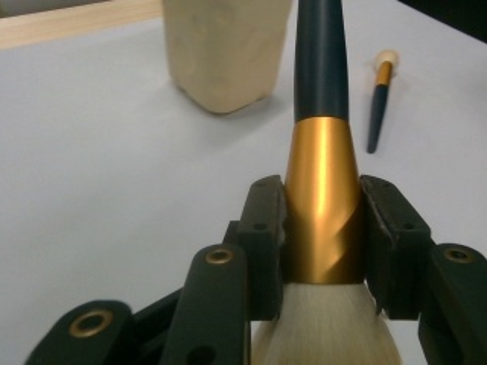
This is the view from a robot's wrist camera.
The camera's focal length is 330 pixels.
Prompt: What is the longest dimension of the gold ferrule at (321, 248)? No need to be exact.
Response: about 4 centimeters

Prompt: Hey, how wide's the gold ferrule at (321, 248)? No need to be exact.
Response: about 2 centimeters

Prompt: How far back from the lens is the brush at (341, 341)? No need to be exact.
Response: about 7 centimeters

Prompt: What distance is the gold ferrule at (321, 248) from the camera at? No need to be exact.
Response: about 8 centimeters

